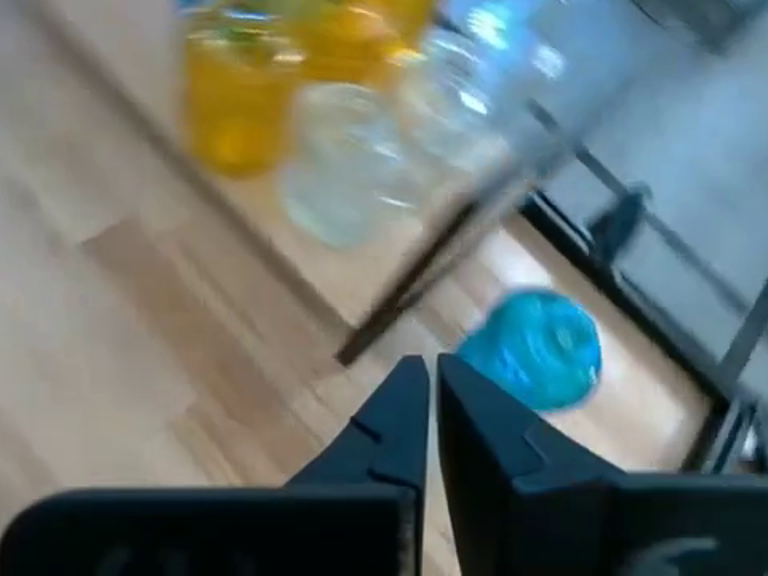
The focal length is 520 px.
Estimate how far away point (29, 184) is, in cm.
31.3
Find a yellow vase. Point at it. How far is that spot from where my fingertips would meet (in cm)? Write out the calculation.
Where the fingertips would meet: pixel (431, 378), depth: about 10.9 cm
Yellow vase: pixel (240, 58), depth: about 25.3 cm
Ahead = object depth - fingertip depth = 25.3 - 10.9 = 14.4 cm
Right of the fingertips: about -7.9 cm
Down from the fingertips: about -13.2 cm
Straight-line distance = sqrt(ahead^2 + right^2 + down^2) = sqrt(14.4^2 + (-7.9)^2 + (-13.2)^2) = 21.1 cm
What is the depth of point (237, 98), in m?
0.26
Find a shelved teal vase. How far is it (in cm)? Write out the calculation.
Location: (533, 346)
Opposite edges: (491, 310), (592, 386)
Apparent size = sqrt((592 - 491)^2 + (386 - 310)^2) = 126 px
Real size: about 6.7 cm
Distance from the camera = focal length * real size / apparent size = 520 * 6.7 / 126 = 27.7 cm
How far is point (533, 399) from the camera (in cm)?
27.8
